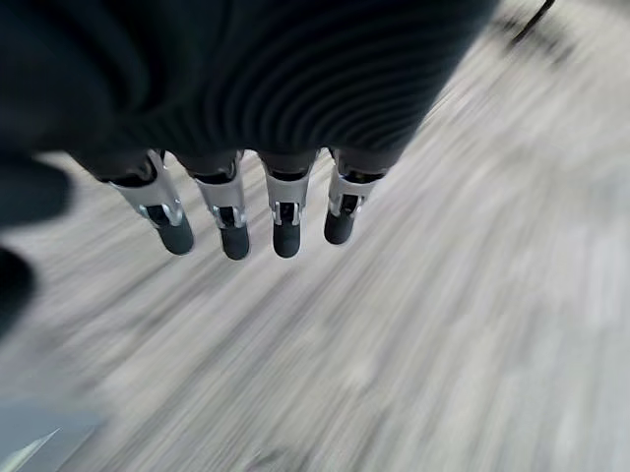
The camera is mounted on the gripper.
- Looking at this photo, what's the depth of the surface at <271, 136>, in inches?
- About 2.6 inches
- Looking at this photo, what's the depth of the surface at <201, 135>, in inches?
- About 2.5 inches
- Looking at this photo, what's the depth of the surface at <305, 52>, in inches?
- About 2.0 inches
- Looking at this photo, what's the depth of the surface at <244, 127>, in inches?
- About 2.5 inches
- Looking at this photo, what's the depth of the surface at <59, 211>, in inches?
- About 2.7 inches
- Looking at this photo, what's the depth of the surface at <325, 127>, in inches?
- About 2.6 inches
